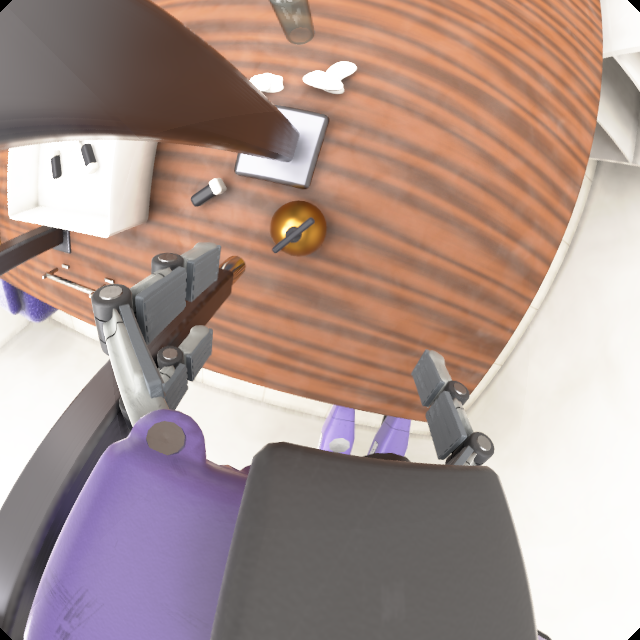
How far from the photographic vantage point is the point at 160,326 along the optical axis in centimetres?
8.9

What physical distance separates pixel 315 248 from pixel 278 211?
0.214 ft

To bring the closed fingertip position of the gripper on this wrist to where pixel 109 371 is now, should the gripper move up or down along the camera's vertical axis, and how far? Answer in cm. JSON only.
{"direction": "down", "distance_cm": 1.7}

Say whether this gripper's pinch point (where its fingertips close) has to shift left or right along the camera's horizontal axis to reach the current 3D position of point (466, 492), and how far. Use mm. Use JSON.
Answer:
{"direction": "right", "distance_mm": 16}

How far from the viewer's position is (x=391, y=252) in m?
0.337

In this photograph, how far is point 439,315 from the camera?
377 mm

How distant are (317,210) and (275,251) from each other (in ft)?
0.240

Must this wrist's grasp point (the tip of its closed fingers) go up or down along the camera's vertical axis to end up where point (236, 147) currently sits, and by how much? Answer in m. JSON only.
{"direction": "up", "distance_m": 0.108}

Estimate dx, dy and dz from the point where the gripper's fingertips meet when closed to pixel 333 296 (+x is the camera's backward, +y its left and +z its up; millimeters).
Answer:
(-221, -19, 42)

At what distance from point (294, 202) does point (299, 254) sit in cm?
6.5

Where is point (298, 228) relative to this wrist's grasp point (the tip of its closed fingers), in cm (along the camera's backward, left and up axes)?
(-12.6, 2.3, 10.8)

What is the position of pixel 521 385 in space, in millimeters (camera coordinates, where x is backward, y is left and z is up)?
(-1122, -1079, -351)

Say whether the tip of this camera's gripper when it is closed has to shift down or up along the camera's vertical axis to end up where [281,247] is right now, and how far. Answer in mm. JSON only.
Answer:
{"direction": "up", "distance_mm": 90}

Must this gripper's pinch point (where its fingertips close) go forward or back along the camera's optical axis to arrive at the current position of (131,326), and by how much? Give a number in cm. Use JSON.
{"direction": "back", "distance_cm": 9.2}

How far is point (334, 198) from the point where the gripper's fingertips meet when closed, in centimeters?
22.1

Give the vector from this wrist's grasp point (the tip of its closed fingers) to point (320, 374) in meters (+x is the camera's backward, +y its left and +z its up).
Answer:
(-0.295, -0.001, -0.084)

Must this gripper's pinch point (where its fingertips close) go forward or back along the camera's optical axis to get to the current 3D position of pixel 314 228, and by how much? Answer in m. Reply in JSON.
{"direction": "forward", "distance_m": 0.145}

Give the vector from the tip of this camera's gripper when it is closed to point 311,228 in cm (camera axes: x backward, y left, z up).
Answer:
(-14.3, 1.0, 11.4)

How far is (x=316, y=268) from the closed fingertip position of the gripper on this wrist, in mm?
216

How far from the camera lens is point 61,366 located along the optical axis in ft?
3.812
